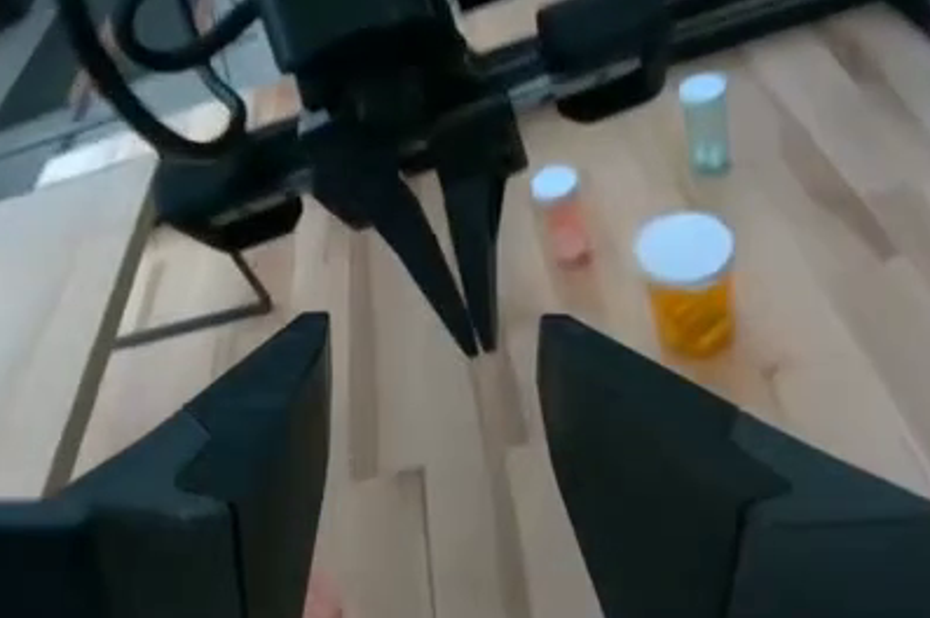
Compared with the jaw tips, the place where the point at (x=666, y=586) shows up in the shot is lower.
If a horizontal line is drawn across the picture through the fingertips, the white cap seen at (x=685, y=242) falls above it.
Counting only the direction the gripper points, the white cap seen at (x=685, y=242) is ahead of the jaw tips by 239 mm.
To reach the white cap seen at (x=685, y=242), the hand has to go right.
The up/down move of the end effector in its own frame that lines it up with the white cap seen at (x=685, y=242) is 81 mm down.
